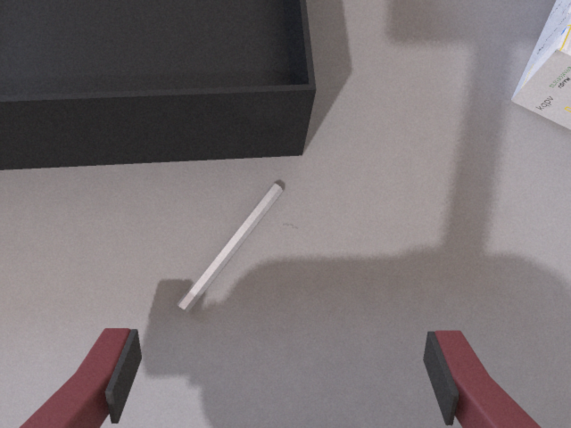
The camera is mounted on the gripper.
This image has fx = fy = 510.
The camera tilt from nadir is 19°.
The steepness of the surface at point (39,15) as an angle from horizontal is 0°.
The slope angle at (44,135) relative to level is 90°.
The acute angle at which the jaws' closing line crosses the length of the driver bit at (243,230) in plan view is 55°.
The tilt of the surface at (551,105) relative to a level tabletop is 90°.
